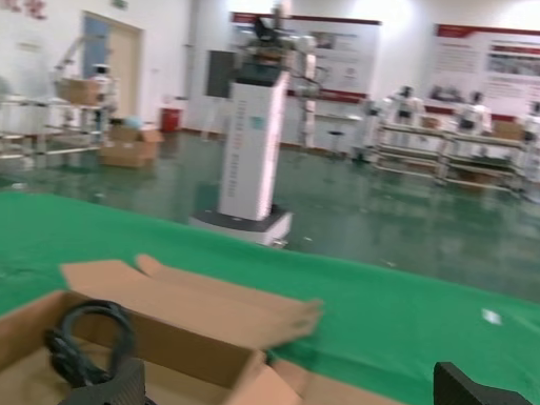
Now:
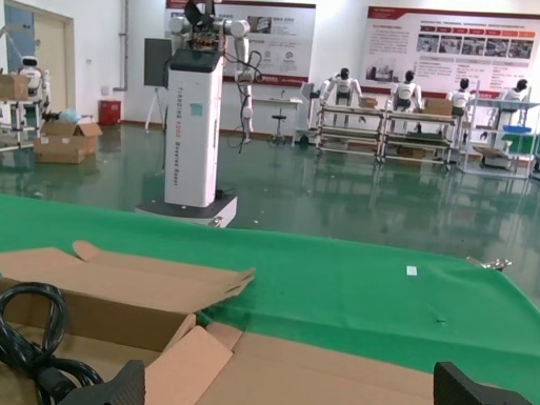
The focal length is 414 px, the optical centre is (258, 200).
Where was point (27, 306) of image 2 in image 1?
[93, 323]
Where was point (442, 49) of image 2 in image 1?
[515, 71]
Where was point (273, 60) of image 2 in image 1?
[333, 75]
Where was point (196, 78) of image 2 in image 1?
[259, 92]
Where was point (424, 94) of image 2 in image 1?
[493, 116]
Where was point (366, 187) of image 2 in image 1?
[423, 210]
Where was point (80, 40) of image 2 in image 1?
[148, 50]
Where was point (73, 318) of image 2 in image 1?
[137, 341]
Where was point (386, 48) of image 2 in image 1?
[453, 68]
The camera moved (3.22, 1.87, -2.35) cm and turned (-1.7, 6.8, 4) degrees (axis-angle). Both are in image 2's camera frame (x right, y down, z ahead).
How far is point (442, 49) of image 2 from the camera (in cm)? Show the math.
Same point in image 1: (515, 71)
Lens distortion: small
With the camera's turn undone = (515, 71) rotated by (1.7, -6.8, -4) degrees = (444, 51)
Shift in x = 444 - 442 = 2 px, too small to triangulate
Depth ≈ 605.6 cm
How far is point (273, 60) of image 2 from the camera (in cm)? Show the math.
Same point in image 1: (333, 75)
Lens distortion: small
With the camera's turn undone = (333, 75) rotated by (1.7, -6.8, -4) degrees = (274, 60)
Shift in x = 274 - 273 = 1 px, too small to triangulate
Depth ≈ 652.7 cm
